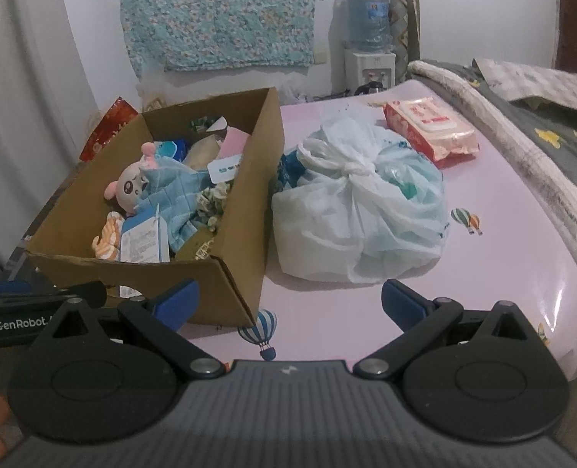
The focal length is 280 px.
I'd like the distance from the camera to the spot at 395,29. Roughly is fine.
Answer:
approx. 148cm
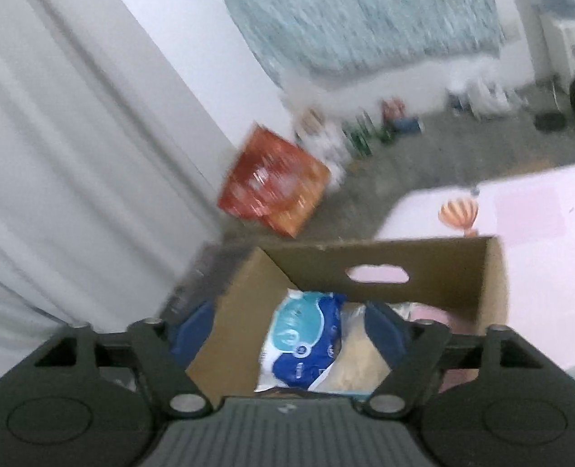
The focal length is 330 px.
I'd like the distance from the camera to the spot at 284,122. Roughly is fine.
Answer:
approx. 179cm
